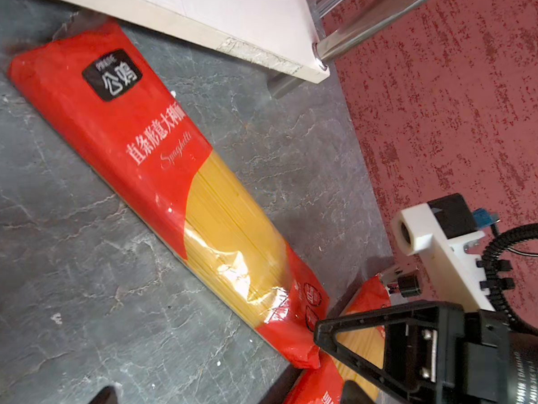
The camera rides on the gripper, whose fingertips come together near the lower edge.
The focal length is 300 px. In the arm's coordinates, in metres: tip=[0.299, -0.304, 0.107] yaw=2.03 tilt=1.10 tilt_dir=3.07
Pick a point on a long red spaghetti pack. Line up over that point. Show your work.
Long red spaghetti pack: at (87, 78)
Spot straight below the gripper: (93, 389)
Error right in the image: about -0.041 m
Error up in the image: about 0.149 m
Image right, in the arm's axes = (cos(yaw), sin(yaw)) = (cos(2.03), sin(2.03)) = (-0.443, 0.896)
Image up, in the arm's axes = (-sin(yaw), cos(yaw)) = (-0.896, -0.443)
Move = error right * image right + error up * image up = -0.041 * (-0.443, 0.896) + 0.149 * (-0.896, -0.443) = (-0.115, -0.103) m
Goal = tip + move = (0.299, -0.304) + (-0.115, -0.103) = (0.184, -0.407) m
Distance to move = sqrt((-0.115)^2 + (-0.103)^2) = 0.154 m
Lined up before moving (within 0.02 m)? 0.154 >= 0.02, so no
